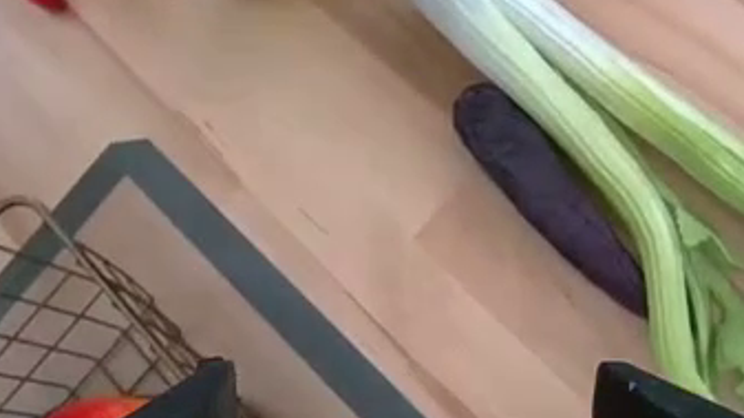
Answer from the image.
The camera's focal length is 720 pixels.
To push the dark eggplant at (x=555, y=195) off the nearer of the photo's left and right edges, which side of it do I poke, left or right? left
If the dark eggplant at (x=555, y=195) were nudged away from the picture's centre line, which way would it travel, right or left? right
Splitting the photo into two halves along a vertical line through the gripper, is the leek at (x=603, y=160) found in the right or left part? right
